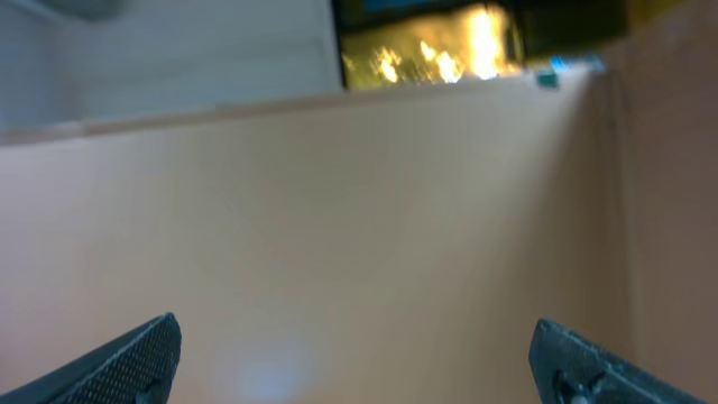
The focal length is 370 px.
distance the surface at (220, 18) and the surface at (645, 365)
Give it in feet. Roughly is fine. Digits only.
8

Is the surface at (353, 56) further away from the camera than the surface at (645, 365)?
yes

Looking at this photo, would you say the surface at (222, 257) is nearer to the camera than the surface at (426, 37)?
yes

